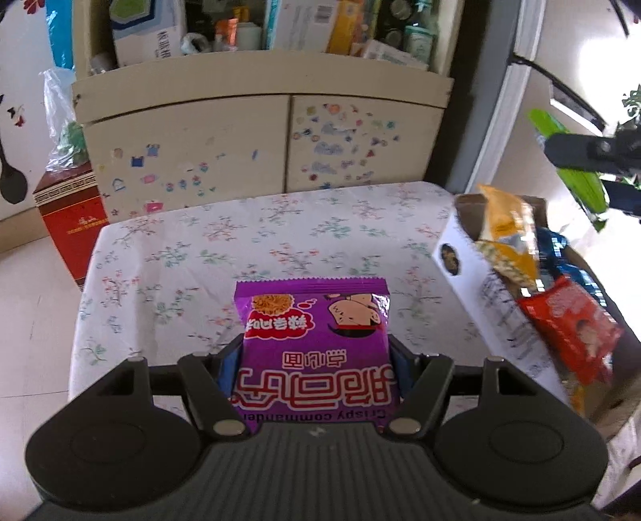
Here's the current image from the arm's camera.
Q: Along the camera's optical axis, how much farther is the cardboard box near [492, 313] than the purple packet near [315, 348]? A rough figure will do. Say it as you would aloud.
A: One hundred twenty millimetres
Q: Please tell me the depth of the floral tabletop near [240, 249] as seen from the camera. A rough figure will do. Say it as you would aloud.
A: Three hundred twenty-four millimetres
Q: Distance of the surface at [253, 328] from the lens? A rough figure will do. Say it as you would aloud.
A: One hundred thirty-one millimetres
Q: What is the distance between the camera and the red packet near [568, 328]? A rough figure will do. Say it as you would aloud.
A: One hundred seventy-four millimetres
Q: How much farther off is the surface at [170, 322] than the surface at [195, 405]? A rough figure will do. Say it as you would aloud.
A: One hundred seventy-four millimetres
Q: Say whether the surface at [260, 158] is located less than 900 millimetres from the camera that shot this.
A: Yes
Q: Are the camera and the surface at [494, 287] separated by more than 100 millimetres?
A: Yes
